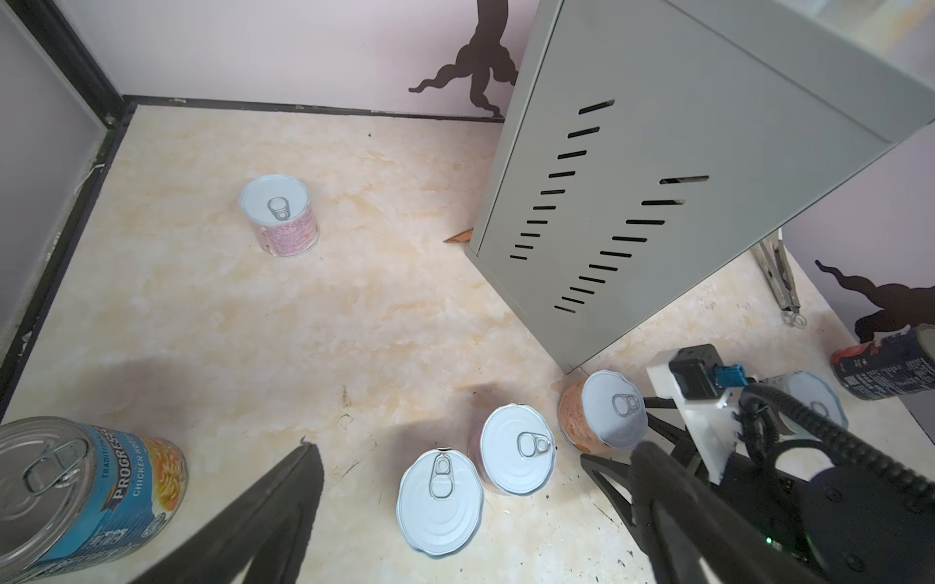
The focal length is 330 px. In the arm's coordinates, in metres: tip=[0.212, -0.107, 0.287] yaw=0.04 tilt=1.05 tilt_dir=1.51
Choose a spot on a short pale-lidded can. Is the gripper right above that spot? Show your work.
Short pale-lidded can: at (511, 448)
Spot straight below the gripper: (426, 491)
Gap right in the picture ≈ 0.077 m
Gap up in the picture ≈ 0.031 m
Picture right, in the arm's axes = (cos(yaw), sin(yaw)) = (cos(0.04), sin(0.04)) = (0.999, 0.040)
Picture up, in the arm's axes = (-sin(yaw), cos(yaw)) = (-0.040, 0.999)
Move = gap right × picture right + gap up × picture up = 0.077 × (0.999, 0.040) + 0.031 × (-0.040, 0.999) = (0.076, 0.034) m
New position = tip + move = (0.212, -0.107) + (0.076, 0.034) = (0.288, -0.073) m
Distance to move = √(0.076² + 0.034²) = 0.083 m
Lined up (within 0.02 m)? 0.083 ≥ 0.02, so no
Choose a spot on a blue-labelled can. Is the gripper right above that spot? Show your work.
Blue-labelled can: at (92, 485)
Spot straight below the gripper: (426, 491)
Gap right in the picture ≈ -0.210 m
Gap up in the picture ≈ 0.002 m
Picture right, in the arm's axes = (cos(yaw), sin(yaw)) = (cos(0.04), sin(0.04)) = (0.999, 0.040)
Picture up, in the arm's axes = (-sin(yaw), cos(yaw)) = (-0.040, 0.999)
Move = gap right × picture right + gap up × picture up = -0.210 × (0.999, 0.040) + 0.002 × (-0.040, 0.999) = (-0.210, -0.006) m
New position = tip + move = (0.212, -0.107) + (-0.210, -0.006) = (0.002, -0.113) m
Distance to move = √((-0.210)² + (-0.006)²) = 0.210 m
Lined up (within 0.02 m)? 0.210 ≥ 0.02, so no
